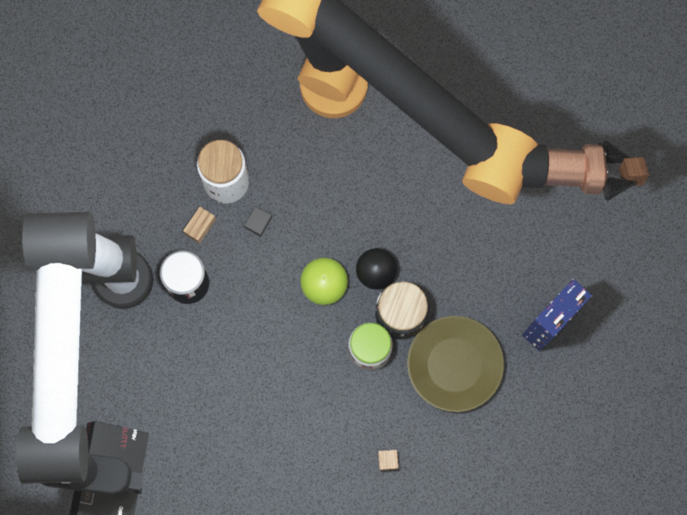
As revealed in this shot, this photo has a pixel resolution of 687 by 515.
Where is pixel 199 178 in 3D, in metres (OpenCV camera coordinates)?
(-0.254, -0.140, 2.634)

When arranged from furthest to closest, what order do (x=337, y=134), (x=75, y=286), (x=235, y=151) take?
(x=337, y=134) > (x=235, y=151) > (x=75, y=286)

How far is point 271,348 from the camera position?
257.7 centimetres

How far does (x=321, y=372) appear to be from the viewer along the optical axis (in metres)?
2.57

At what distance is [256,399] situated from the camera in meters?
2.56

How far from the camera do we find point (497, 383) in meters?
2.54

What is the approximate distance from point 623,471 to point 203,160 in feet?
2.90

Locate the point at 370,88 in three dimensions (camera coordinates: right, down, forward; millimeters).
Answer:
(48, -301, 2667)

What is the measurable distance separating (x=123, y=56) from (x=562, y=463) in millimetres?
1054

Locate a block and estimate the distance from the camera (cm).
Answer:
(199, 225), 258.6 cm

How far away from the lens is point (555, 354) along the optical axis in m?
2.58

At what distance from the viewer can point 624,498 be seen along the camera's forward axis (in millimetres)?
2531

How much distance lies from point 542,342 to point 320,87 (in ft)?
1.87

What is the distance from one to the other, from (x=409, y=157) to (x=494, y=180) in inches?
12.78

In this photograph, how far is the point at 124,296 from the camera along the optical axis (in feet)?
8.39

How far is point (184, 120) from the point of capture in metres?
2.65

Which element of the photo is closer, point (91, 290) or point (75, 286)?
point (75, 286)
